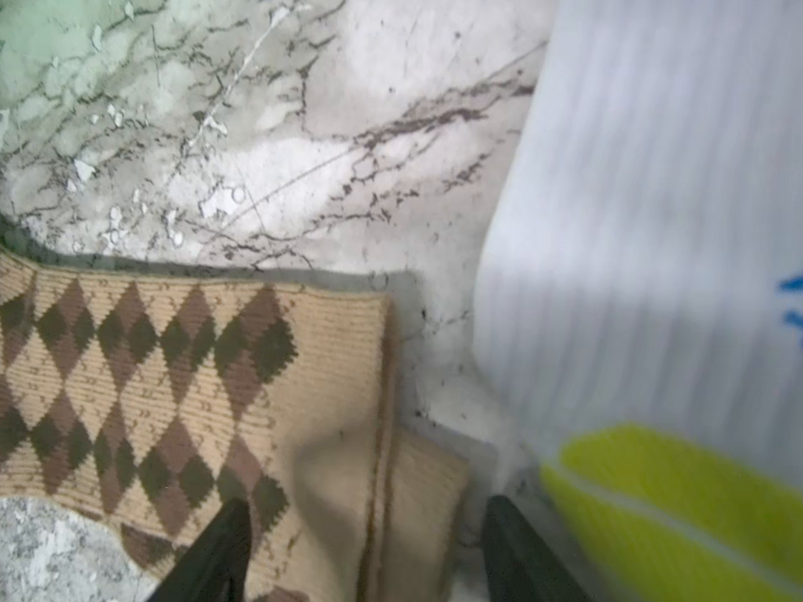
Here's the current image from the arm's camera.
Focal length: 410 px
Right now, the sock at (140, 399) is 9.1 centimetres from the gripper tips.
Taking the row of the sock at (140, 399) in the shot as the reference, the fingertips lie below it.
